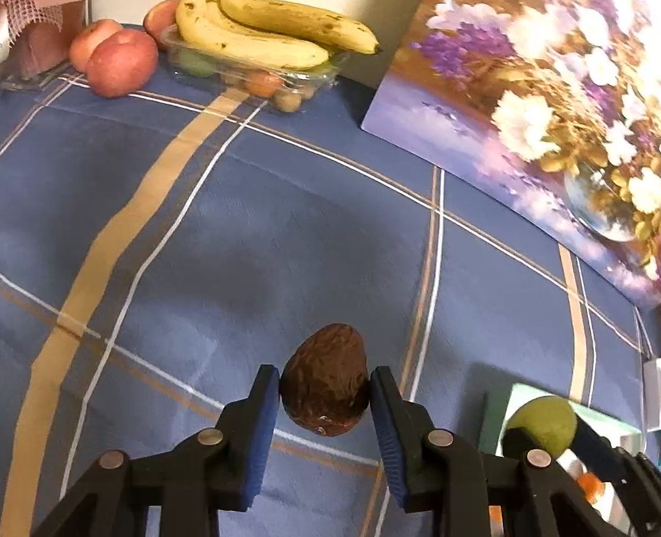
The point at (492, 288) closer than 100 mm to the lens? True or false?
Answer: false
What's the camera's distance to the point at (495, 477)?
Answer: 61 mm
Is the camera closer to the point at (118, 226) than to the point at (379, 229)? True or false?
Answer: true
